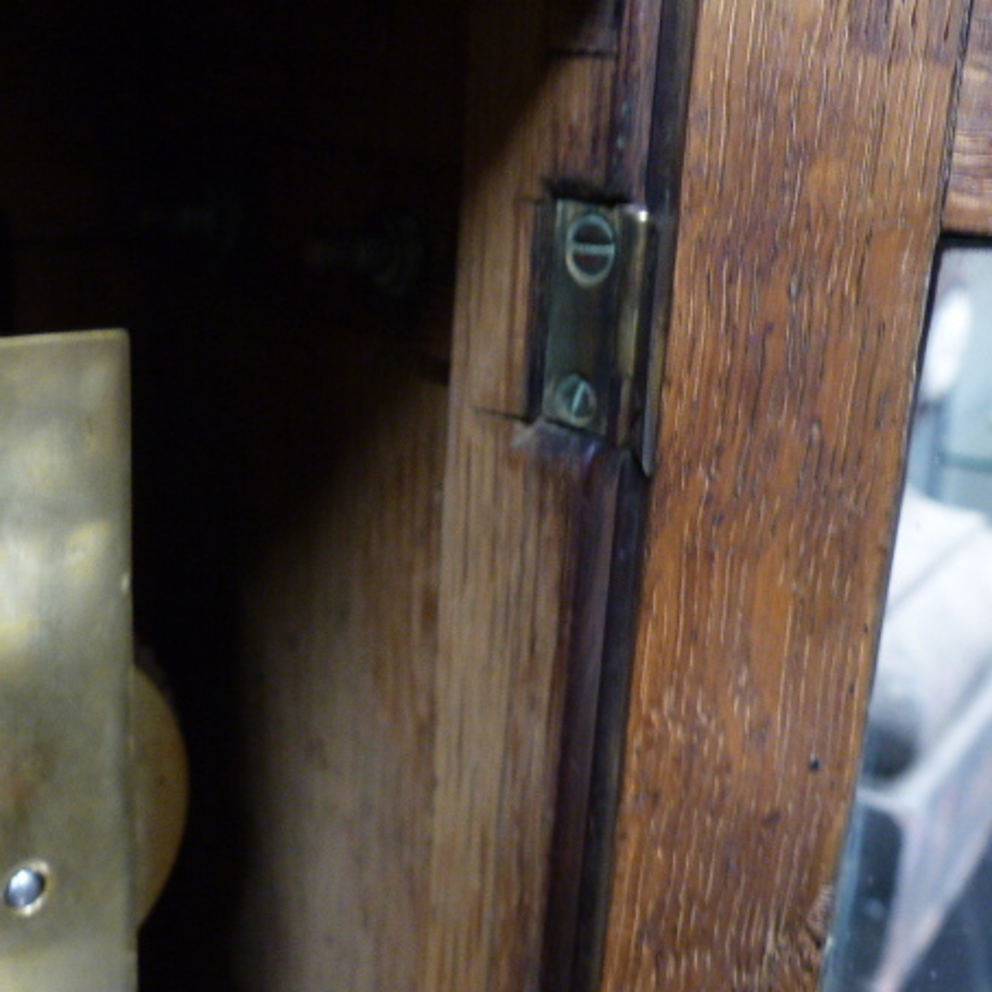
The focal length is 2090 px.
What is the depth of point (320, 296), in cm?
34.1
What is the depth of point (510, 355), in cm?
27.9
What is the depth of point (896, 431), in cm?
26.6
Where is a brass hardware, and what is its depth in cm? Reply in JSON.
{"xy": [593, 317], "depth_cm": 26.7}
